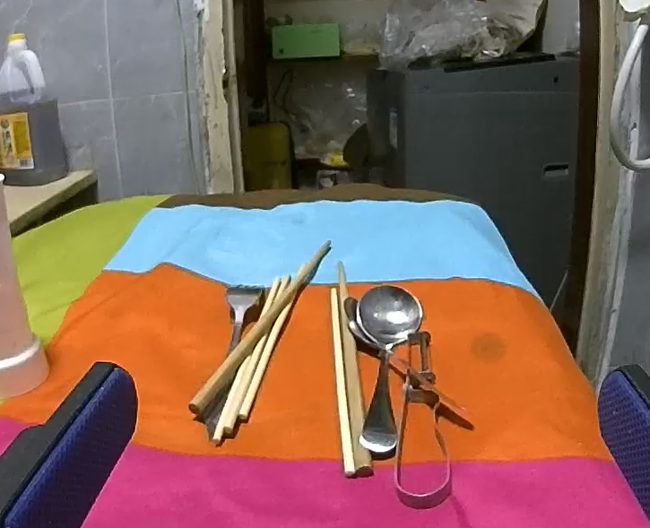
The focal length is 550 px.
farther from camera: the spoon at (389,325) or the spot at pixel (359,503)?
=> The spoon at (389,325), I'd say.
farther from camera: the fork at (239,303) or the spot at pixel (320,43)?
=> The spot at pixel (320,43), I'd say.
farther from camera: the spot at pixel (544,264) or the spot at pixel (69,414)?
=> The spot at pixel (544,264), I'd say.
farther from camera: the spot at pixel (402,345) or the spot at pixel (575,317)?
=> The spot at pixel (575,317), I'd say.
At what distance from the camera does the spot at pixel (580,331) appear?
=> I'd estimate 1087 millimeters.
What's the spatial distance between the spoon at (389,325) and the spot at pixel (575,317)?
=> Looks like 908 millimeters.
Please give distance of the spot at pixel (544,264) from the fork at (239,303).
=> Close to 1187 millimeters.
